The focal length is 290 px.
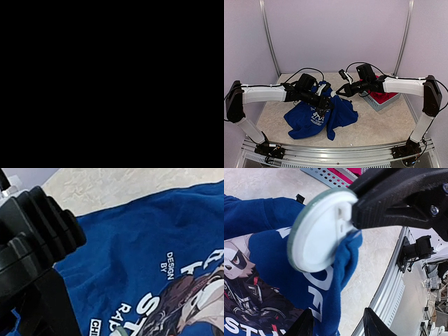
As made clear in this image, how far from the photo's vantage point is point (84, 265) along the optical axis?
0.394m

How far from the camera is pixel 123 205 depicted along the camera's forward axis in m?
0.421

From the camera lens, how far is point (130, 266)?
36.1 centimetres

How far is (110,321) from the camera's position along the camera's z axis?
1.073 ft

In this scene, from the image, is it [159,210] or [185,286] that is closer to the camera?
[185,286]

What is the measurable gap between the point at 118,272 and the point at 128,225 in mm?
73

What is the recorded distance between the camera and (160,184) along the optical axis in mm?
409

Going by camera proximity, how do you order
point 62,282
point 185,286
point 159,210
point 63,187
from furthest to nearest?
point 63,187, point 159,210, point 185,286, point 62,282

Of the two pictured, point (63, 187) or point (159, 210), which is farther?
point (63, 187)

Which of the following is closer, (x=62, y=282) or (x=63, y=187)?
(x=62, y=282)

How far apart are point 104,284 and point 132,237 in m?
0.077

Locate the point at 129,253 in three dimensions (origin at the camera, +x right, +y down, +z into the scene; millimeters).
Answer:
(22, 2, 371)

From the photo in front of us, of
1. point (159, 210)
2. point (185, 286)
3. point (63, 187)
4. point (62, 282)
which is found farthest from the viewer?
point (63, 187)

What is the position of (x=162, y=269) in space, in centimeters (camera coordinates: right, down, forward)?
(6.0, 2.1, 33.2)

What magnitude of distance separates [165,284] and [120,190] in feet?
0.646

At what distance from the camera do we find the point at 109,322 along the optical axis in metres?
0.326

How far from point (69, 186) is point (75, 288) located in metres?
0.266

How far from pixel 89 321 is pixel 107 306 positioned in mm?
29

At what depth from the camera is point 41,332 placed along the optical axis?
17.3 centimetres

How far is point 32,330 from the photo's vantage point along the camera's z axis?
0.566ft

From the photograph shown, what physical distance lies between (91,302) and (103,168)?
27.8 centimetres

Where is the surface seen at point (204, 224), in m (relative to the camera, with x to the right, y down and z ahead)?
(0.107, -0.032, 0.319)

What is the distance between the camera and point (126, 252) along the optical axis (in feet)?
1.223
